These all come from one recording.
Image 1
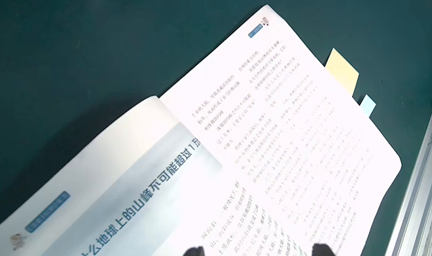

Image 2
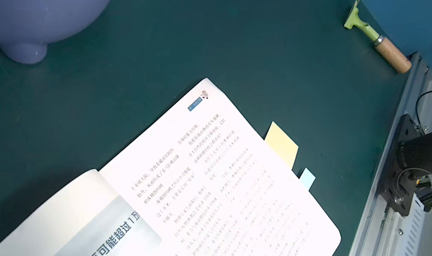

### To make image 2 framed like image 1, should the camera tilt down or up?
down

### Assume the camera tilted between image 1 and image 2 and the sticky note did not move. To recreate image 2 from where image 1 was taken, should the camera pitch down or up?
up

